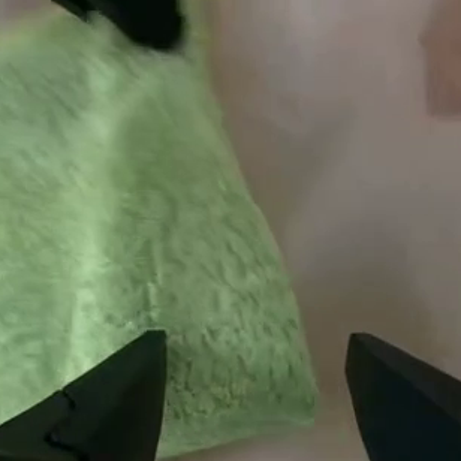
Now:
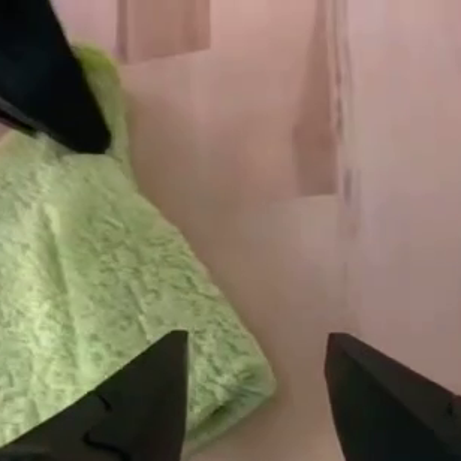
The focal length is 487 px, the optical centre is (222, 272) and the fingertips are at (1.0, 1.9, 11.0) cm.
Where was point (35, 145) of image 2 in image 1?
[87, 33]
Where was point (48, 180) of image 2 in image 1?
[102, 84]
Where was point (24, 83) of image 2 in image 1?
out of view
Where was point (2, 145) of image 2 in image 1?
[43, 27]
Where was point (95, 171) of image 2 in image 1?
[156, 79]
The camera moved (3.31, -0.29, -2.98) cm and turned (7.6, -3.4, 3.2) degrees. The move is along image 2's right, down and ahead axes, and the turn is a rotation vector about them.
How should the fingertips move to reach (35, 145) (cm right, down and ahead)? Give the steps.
Match in image 1: (87, 33)
Lens distortion: small
With the camera's turn undone = (87, 33) rotated by (-7.6, 3.4, -3.2) degrees = (113, 118)
Shift in x = 113 - 35 = 78 px
Pixels from centre = 113 - 222 = -109 px
Depth = (focal length × move right - pixels from centre × move ahead) / shift = (487 × 3.31 - (-109) × (-2.98)) / 78 = (1611.97 - 324.82) / 78 = 1287.15 / 78 = 16.5 cm
Right of the camera = (x - centre x) × depth / focal length = (35 - 222) × 16.5 / 487 = -6.3 cm
Down from the camera = (y - centre y) × depth / focal length = (145 - 272) × 16.5 / 487 = -4.3 cm
From the fingertips = (right, down, depth) - fingertips = (-6.3, -4.3, 16.5) - (1.0, 1.9, 11.0) = (-7.3, -6.2, 5.5) cm
Between the fingers? no
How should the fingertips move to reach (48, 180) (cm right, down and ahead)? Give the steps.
Match in image 1: (102, 84)
Lens distortion: small
With the camera's turn undone = (102, 84) rotated by (-7.6, 3.4, -3.2) degrees = (128, 163)
Shift in x = 128 - 48 = 80 px
Pixels from centre = 128 - 222 = -94 px
Depth = (focal length × move right - pixels from centre × move ahead) / shift = (487 × 3.31 - (-94) × (-2.98)) / 80 = (1611.97 - 280.12) / 80 = 1331.85 / 80 = 16.6 cm
Right of the camera = (x - centre x) × depth / focal length = (48 - 222) × 16.6 / 487 = -5.9 cm
Down from the camera = (y - centre y) × depth / focal length = (180 - 272) × 16.6 / 487 = -3.1 cm
From the fingertips = (right, down, depth) - fingertips = (-5.9, -3.1, 16.6) - (1.0, 1.9, 11.0) = (-6.9, -5.0, 5.6) cm
Between the fingers? no
